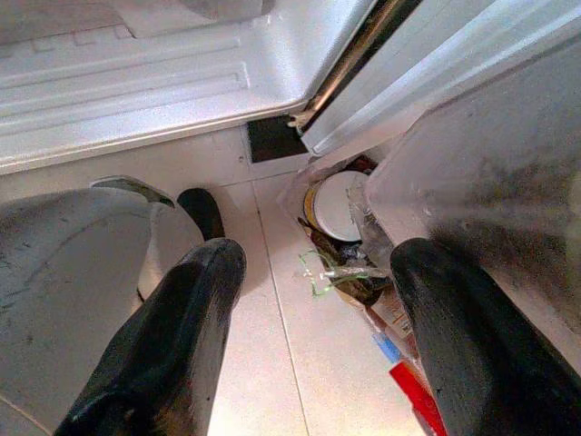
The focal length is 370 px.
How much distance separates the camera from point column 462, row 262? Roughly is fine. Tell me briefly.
8cm from the camera.
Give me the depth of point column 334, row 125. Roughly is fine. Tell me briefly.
Around 39cm.
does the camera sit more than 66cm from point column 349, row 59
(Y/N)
N
